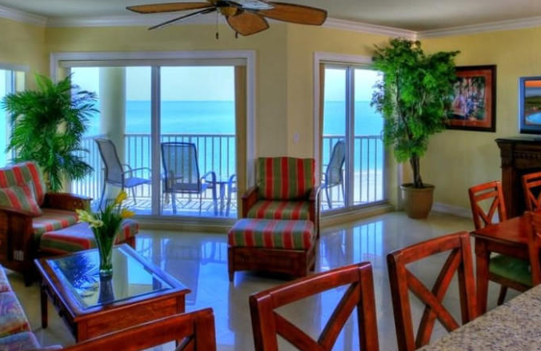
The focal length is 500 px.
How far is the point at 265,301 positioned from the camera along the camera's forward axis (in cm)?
118

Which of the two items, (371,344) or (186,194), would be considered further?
(186,194)

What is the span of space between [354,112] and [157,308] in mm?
4321

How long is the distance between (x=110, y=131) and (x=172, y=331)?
5418 mm

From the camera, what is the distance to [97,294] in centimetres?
277

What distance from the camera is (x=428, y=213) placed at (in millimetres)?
6462

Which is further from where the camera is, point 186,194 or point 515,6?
point 186,194

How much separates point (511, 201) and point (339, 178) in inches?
77.6

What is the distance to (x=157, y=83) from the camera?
5.85 m

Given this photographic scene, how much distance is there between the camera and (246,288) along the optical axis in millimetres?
3986

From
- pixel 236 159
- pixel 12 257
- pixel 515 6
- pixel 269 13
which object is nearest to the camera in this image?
pixel 269 13

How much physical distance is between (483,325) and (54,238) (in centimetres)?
352

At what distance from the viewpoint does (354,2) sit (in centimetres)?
479

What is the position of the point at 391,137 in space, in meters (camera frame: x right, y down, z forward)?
(1.52, -0.47, 6.26)

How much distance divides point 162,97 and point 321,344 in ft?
16.4

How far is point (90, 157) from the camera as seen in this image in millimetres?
6173

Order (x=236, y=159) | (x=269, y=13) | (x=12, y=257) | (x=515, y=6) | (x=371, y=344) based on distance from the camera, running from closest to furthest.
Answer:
(x=371, y=344) → (x=269, y=13) → (x=12, y=257) → (x=515, y=6) → (x=236, y=159)

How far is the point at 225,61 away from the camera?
5656mm

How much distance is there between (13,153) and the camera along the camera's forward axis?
18.3 feet

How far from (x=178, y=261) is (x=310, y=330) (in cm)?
185

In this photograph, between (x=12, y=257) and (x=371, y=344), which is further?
(x=12, y=257)

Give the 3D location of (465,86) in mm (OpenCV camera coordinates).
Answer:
(2470, -1126, 6301)

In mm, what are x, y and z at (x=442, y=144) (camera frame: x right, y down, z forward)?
(2299, -416, 6640)
